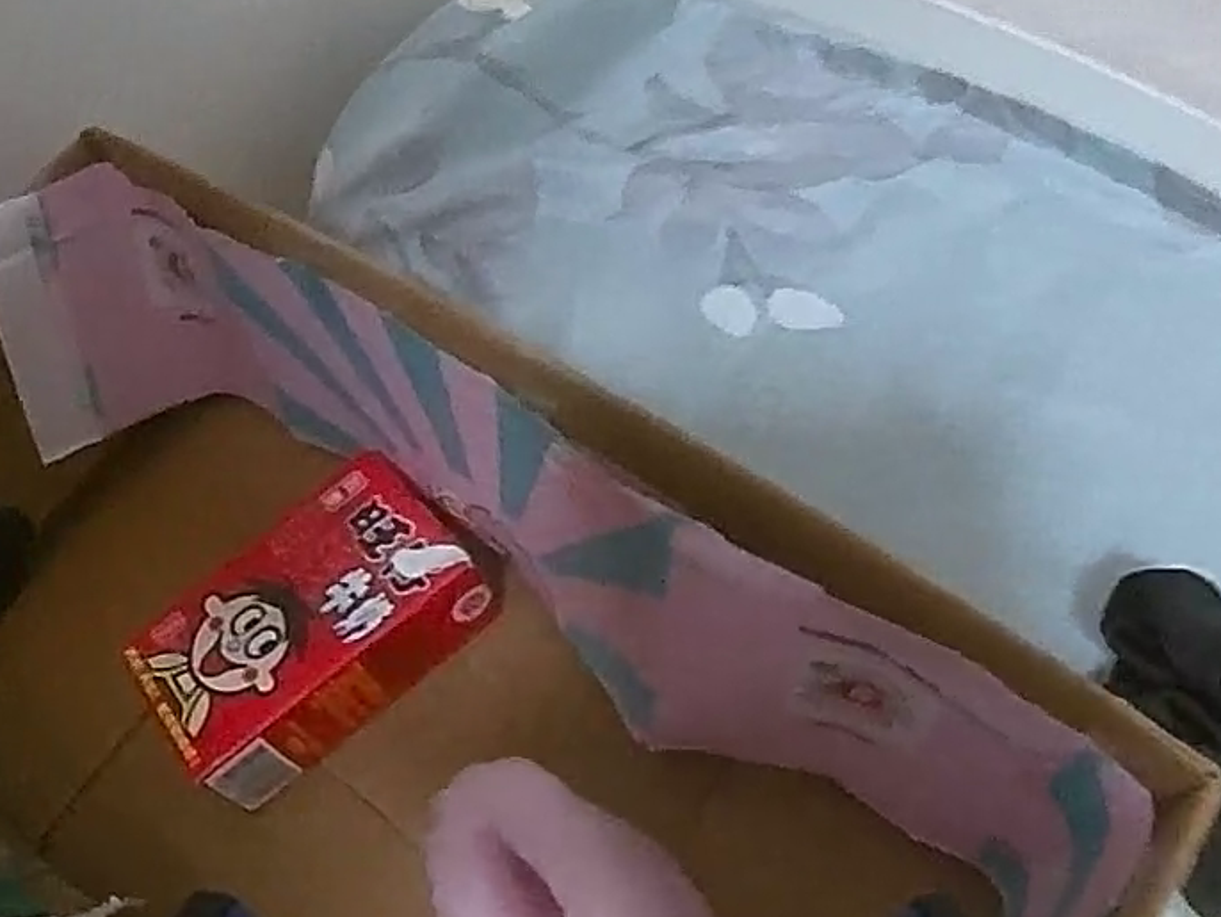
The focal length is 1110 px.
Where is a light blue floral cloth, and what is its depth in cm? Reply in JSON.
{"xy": [965, 321], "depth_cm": 28.8}
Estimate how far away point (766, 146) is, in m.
0.33
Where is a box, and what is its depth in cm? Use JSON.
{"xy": [362, 586], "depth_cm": 25.8}
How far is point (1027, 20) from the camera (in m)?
0.28
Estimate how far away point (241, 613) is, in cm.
25.8
